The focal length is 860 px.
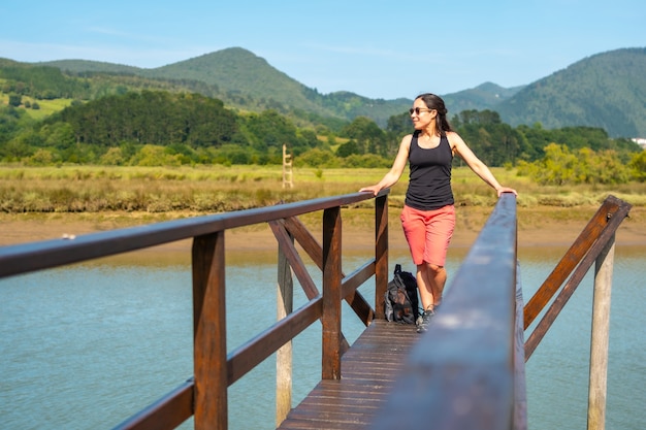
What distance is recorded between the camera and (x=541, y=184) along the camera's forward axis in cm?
3953

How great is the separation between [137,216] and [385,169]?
138 ft

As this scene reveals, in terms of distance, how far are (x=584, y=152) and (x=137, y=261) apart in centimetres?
2773

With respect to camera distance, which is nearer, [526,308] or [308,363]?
[526,308]

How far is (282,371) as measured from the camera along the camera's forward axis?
21.0 feet

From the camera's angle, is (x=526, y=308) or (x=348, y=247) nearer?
(x=526, y=308)

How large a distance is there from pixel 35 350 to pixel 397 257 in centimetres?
1013

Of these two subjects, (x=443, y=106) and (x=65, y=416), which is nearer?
(x=443, y=106)

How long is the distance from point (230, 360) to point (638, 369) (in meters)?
8.45

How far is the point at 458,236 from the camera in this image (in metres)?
22.5

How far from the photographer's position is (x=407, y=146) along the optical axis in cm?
579

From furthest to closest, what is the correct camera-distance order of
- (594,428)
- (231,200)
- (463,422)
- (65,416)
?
(231,200), (65,416), (594,428), (463,422)

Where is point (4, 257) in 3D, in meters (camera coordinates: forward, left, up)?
(1.51, 0.56, -0.07)

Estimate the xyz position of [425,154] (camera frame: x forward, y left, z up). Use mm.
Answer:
(5633, -675, 400)

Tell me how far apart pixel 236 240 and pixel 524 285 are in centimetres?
863

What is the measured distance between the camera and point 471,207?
2594 cm

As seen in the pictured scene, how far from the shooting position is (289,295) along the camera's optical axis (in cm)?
637

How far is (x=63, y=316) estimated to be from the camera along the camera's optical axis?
12.9m

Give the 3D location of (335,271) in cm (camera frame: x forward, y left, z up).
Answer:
(464, -7, -31)

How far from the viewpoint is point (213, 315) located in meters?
2.53

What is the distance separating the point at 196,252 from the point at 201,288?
108 mm

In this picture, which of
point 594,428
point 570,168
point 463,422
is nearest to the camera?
point 463,422

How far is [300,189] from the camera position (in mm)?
28750
